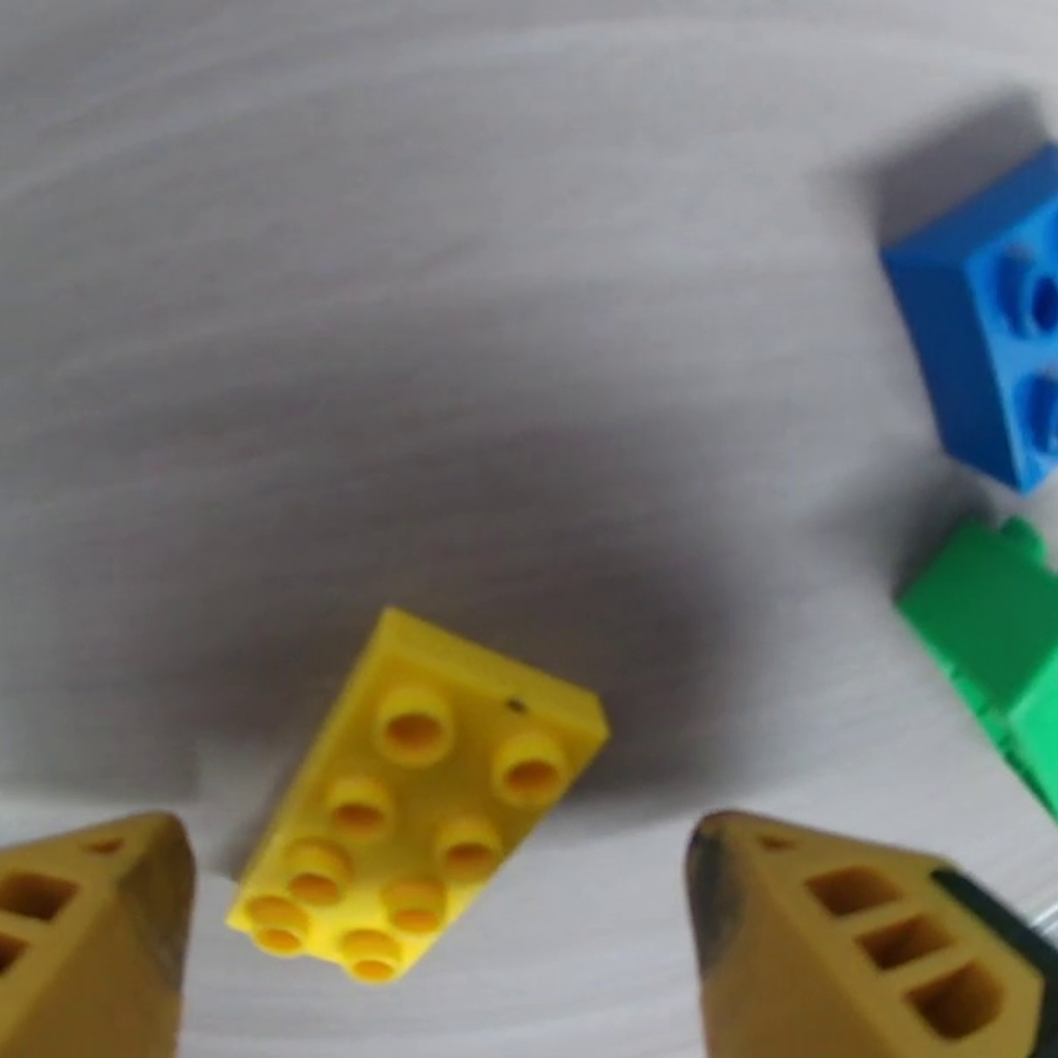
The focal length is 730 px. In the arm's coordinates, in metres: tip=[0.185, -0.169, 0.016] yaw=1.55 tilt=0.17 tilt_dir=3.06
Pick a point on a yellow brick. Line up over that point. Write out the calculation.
Yellow brick: pixel (416, 792)
Spot straight below the gripper: (443, 862)
Gap right in the picture ~ -0.004 m
Gap up in the picture ~ 0.012 m
Picture right, in the arm's axes = (cos(yaw), sin(yaw)) = (cos(1.55), sin(1.55)) = (0.021, 1.000)
Picture up, in the arm's axes = (-sin(yaw), cos(yaw)) = (-1.000, 0.021)
Move = gap right * picture right + gap up * picture up = -0.004 * (0.021, 1.000) + 0.012 * (-1.000, 0.021) = (-0.012, -0.004) m
New position = tip + move = (0.185, -0.169) + (-0.012, -0.004) = (0.173, -0.173) m
Distance to move = sqrt((-0.012)**2 + (-0.004)**2) = 0.013 m
Already lined up (within 0.02 m)? 0.013 < 0.02, so yes
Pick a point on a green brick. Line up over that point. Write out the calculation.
Green brick: pixel (1018, 644)
Spot straight below the gripper: (443, 862)
Gap right in the picture ~ 0.073 m
Gap up in the picture ~ 0.037 m
Picture right, in the arm's axes = (cos(yaw), sin(yaw)) = (cos(1.55), sin(1.55)) = (0.021, 1.000)
Picture up, in the arm's axes = (-sin(yaw), cos(yaw)) = (-1.000, 0.021)
Move = gap right * picture right + gap up * picture up = 0.073 * (0.021, 1.000) + 0.037 * (-1.000, 0.021) = (-0.035, 0.074) m
New position = tip + move = (0.185, -0.169) + (-0.035, 0.074) = (0.150, -0.095) m
Distance to move = sqrt((-0.035)**2 + 0.074**2) = 0.082 m
Already lined up (within 0.02 m)? 0.082 >= 0.02, so no
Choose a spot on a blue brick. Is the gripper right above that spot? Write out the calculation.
Blue brick: pixel (1011, 314)
Spot straight below the gripper: (443, 862)
Gap right in the picture ~ 0.062 m
Gap up in the picture ~ 0.076 m
Picture right, in the arm's axes = (cos(yaw), sin(yaw)) = (cos(1.55), sin(1.55)) = (0.021, 1.000)
Picture up, in the arm's axes = (-sin(yaw), cos(yaw)) = (-1.000, 0.021)
Move = gap right * picture right + gap up * picture up = 0.062 * (0.021, 1.000) + 0.076 * (-1.000, 0.021) = (-0.075, 0.064) m
New position = tip + move = (0.185, -0.169) + (-0.075, 0.064) = (0.110, -0.105) m
Distance to move = sqrt((-0.075)**2 + 0.064**2) = 0.099 m
Lined up (within 0.02 m)? 0.099 >= 0.02, so no
